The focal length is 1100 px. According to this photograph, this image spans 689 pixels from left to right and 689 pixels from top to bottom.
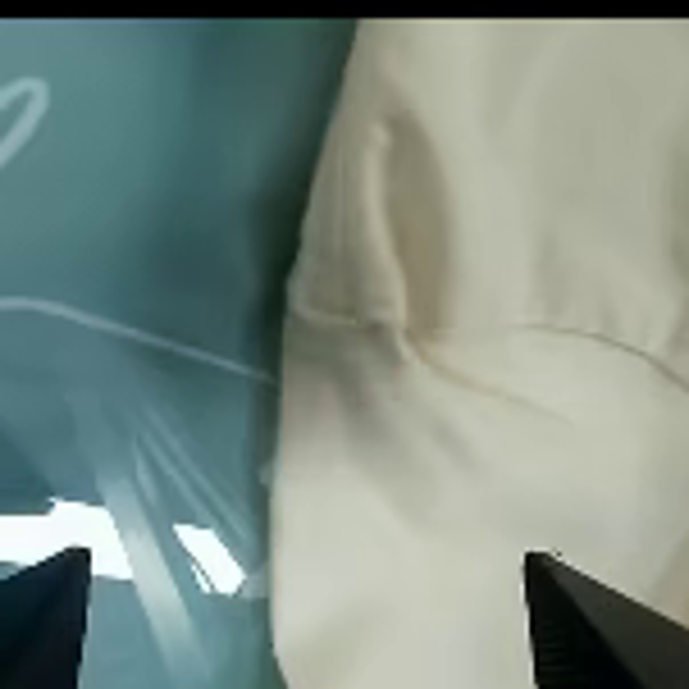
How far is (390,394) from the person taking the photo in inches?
8.32

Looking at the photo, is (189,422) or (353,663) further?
(353,663)

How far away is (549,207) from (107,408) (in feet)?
0.306

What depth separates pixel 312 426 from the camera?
8.02 inches

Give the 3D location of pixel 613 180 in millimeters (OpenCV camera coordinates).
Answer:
(53, -32, 218)

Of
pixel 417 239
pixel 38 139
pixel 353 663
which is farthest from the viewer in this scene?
pixel 353 663

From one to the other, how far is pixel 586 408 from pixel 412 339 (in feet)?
0.213

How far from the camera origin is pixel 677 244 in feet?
0.789

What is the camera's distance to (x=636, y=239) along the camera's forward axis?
232mm

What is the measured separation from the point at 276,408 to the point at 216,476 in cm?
1.6

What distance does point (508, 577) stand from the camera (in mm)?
269

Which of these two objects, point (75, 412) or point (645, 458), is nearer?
point (75, 412)

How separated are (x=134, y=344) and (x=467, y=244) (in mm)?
65

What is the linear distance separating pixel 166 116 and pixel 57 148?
1.6 centimetres

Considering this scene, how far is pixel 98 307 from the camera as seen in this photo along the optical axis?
0.163 m

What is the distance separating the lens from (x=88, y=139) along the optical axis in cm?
14.9

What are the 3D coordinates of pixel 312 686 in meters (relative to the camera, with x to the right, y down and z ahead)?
(-0.007, 0.079, 0.247)

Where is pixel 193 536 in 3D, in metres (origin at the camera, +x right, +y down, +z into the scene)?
(-0.028, 0.035, 0.199)

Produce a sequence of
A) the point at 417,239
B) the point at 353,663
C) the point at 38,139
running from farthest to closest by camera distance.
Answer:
the point at 353,663, the point at 417,239, the point at 38,139

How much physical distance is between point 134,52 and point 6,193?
0.025 m

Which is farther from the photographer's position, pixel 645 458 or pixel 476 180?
pixel 645 458

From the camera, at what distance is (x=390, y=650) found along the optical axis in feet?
0.847

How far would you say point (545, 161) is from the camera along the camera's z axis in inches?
8.07
